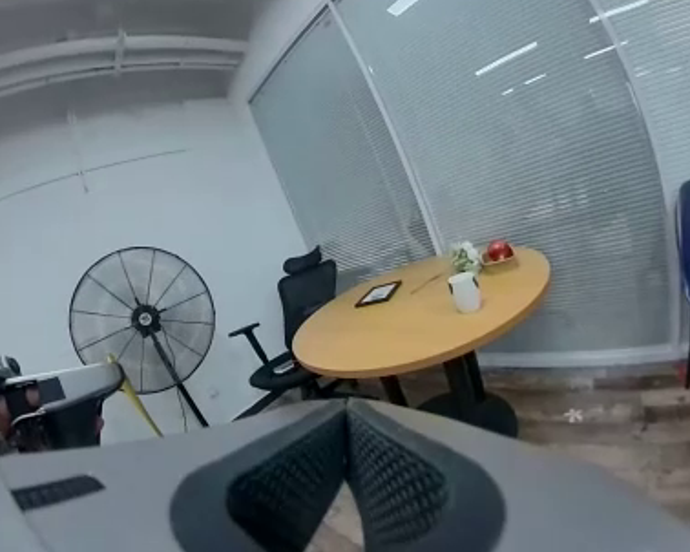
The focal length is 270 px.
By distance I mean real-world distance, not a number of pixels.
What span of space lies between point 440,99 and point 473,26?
37.0 centimetres

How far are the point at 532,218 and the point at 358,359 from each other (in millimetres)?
1010

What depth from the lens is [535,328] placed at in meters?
1.262

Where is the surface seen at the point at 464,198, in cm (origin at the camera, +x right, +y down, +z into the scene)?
(59.0, -38.0, 126.7)

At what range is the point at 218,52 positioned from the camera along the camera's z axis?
167.7 cm

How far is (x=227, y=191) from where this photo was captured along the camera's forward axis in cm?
197.7

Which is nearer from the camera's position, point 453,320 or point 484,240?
point 453,320

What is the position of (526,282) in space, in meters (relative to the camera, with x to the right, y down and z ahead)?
(0.515, 0.021, 0.703)

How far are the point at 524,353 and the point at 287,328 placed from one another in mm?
1503

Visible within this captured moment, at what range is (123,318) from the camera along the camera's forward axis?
117.9cm

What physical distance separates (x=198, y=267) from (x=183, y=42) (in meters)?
1.600

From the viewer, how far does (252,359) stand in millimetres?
1969

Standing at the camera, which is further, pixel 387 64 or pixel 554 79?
pixel 387 64

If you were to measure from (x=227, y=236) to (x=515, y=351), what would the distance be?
204.5 centimetres

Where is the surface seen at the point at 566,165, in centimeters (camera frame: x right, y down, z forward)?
(91.4, -44.8, 90.6)

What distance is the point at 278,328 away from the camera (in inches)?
82.62

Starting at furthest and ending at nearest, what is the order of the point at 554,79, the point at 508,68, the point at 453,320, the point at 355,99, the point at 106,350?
the point at 355,99
the point at 106,350
the point at 508,68
the point at 554,79
the point at 453,320

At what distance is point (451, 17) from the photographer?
91.4 cm

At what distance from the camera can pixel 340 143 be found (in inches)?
63.45

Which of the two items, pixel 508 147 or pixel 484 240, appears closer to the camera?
pixel 508 147

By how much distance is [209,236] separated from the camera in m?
1.870

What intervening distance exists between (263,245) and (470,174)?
1538mm

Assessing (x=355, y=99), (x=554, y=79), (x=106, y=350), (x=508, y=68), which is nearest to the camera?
(x=554, y=79)
